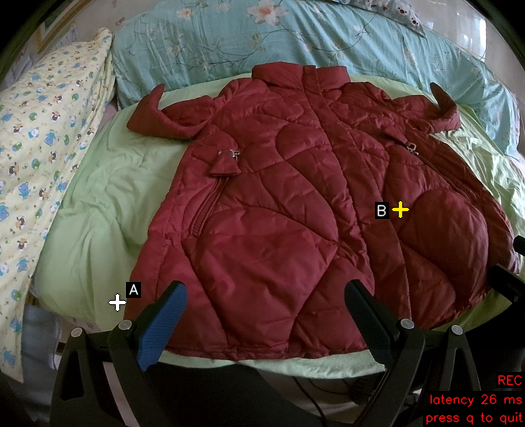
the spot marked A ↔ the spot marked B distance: 455 mm
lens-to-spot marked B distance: 251 mm
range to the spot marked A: 240 mm
